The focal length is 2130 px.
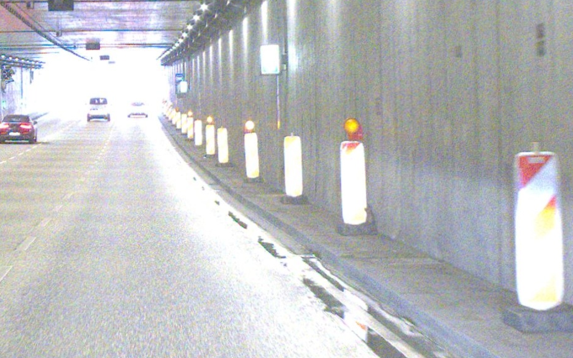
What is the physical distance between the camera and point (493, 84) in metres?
19.3

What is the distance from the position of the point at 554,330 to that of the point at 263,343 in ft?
7.57

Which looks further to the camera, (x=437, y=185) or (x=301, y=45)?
(x=301, y=45)

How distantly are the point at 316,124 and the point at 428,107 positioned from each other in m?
14.1

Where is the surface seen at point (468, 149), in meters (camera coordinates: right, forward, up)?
(1.76, 20.78, 0.29)

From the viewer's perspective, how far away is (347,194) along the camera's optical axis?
3340 cm

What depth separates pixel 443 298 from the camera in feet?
59.7

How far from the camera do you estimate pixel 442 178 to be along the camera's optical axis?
22619mm

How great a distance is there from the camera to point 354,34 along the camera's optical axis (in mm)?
32261

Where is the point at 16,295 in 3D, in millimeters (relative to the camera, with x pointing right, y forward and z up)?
(-2450, 19253, -1052)

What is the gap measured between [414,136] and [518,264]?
7.35m

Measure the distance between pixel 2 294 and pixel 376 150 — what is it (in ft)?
29.0

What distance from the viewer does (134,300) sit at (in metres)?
18.8

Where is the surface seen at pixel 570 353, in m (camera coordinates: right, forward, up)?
(1.81, 13.75, -1.11)

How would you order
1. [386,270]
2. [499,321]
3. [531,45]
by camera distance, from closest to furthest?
1. [499,321]
2. [531,45]
3. [386,270]

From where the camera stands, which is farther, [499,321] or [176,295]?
[176,295]

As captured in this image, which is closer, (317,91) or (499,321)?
(499,321)

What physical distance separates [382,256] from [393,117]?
3999 millimetres

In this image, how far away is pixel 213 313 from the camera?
17990mm

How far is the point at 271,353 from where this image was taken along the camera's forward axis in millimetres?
14683

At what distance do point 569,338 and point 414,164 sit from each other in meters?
10.7

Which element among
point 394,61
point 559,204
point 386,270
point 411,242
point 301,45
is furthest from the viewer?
point 301,45

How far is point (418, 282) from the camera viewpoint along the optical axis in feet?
64.3
